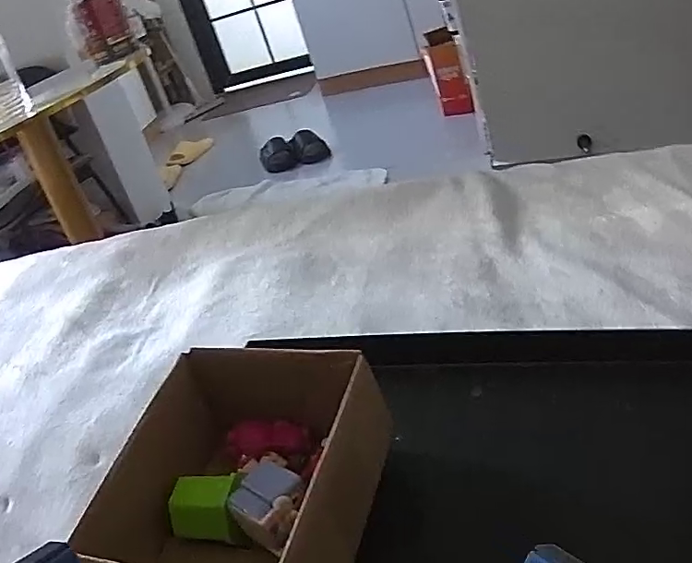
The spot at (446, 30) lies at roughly 225.5 cm from the camera.
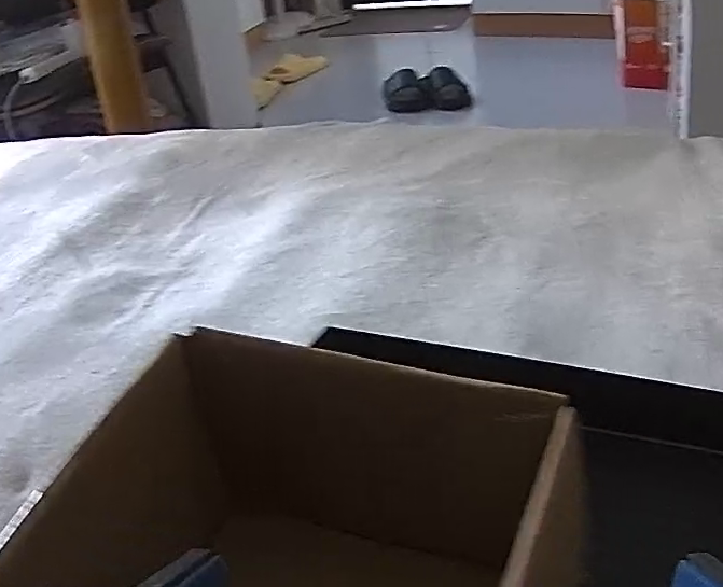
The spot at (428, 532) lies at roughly 28.6 cm from the camera.
